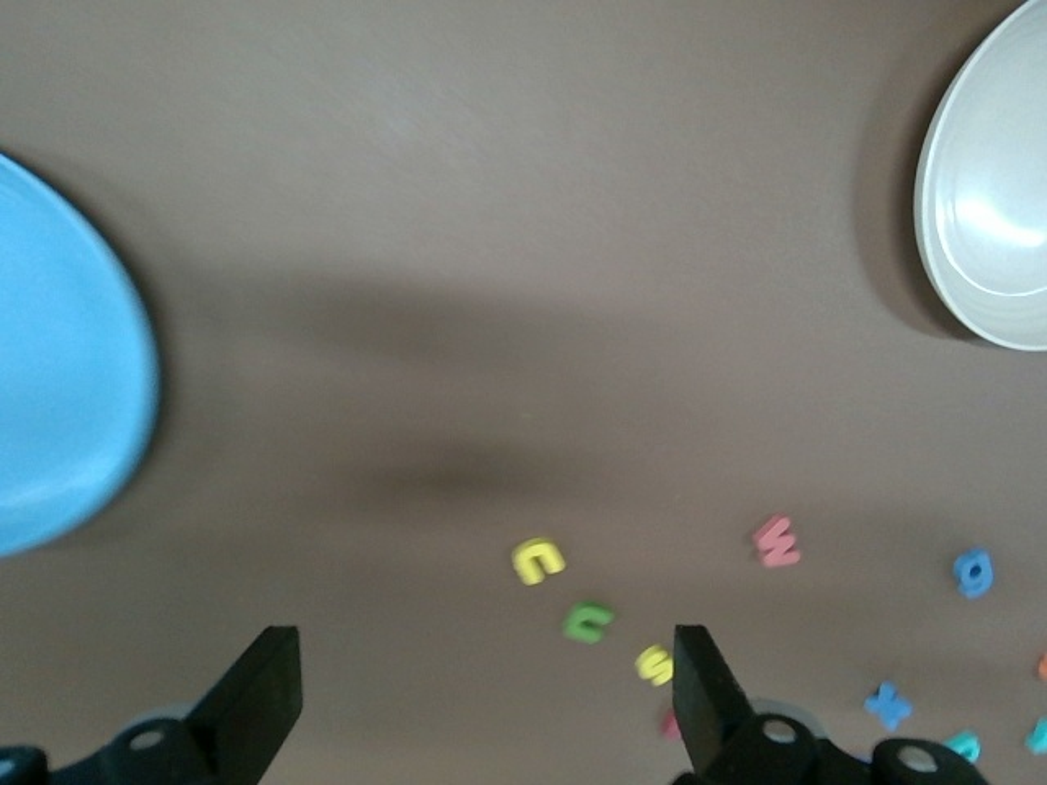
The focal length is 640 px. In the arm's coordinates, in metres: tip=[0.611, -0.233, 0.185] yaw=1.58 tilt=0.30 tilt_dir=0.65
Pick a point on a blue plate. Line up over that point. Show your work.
Blue plate: pixel (77, 347)
Spot straight below the gripper: (443, 402)
Gap right in the image ~ -0.169 m
Gap up in the image ~ 0.044 m
Image right, in the arm's axes = (cos(yaw), sin(yaw)) = (cos(1.58), sin(1.58)) = (-0.009, 1.000)
Image up, in the arm's axes = (-sin(yaw), cos(yaw)) = (-1.000, -0.009)
Move = gap right * image right + gap up * image up = -0.169 * (-0.009, 1.000) + 0.044 * (-1.000, -0.009) = (-0.042, -0.169) m
Goal = tip + move = (0.611, -0.233) + (-0.042, -0.169) = (0.569, -0.402) m
Distance to move = sqrt((-0.042)**2 + (-0.169)**2) = 0.174 m
Lined up already (within 0.02 m)? 0.174 >= 0.02, so no
